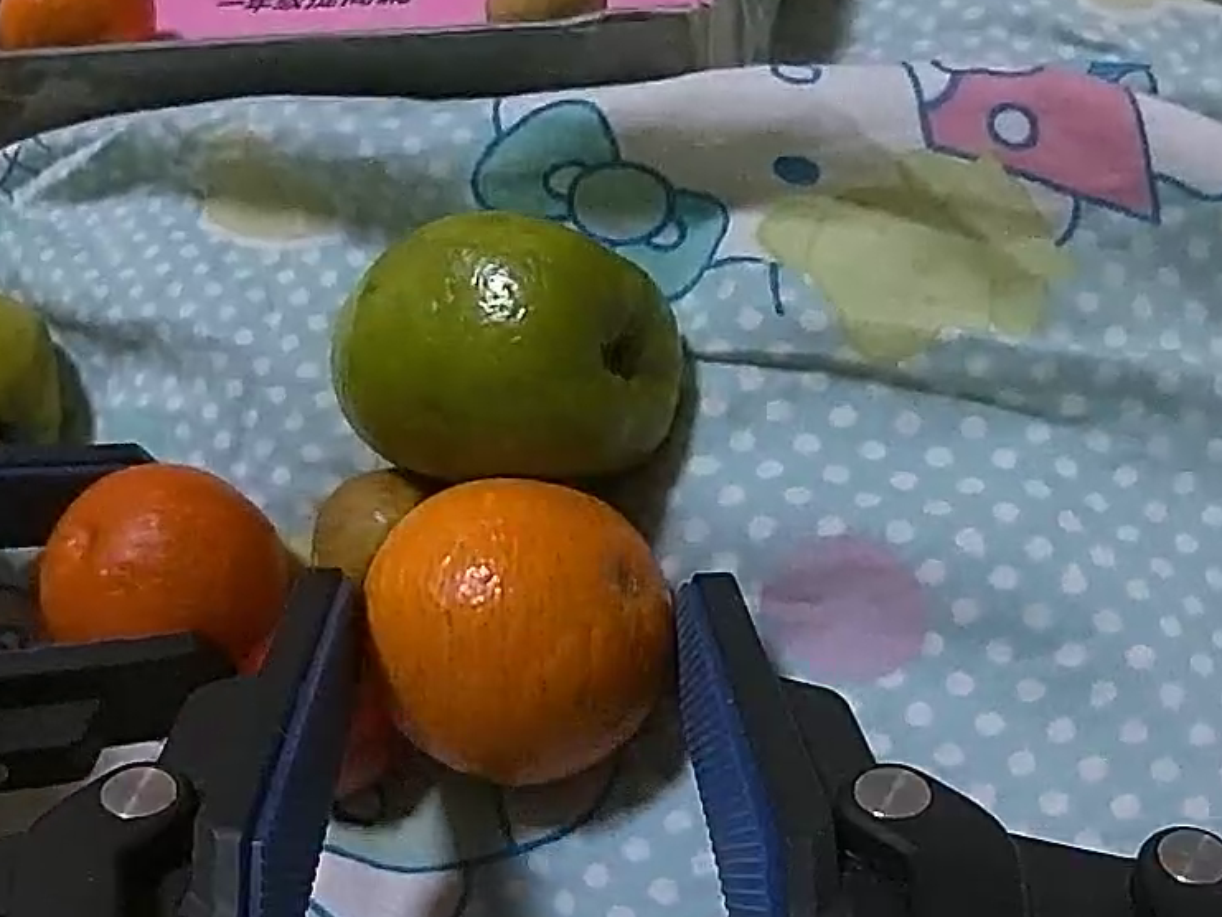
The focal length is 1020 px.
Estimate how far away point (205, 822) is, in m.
0.075
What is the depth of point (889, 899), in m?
0.069
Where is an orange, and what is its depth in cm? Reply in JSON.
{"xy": [523, 617], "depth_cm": 10.8}
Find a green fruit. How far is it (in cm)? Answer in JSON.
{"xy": [495, 342], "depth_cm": 12.9}
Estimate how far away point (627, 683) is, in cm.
11.0
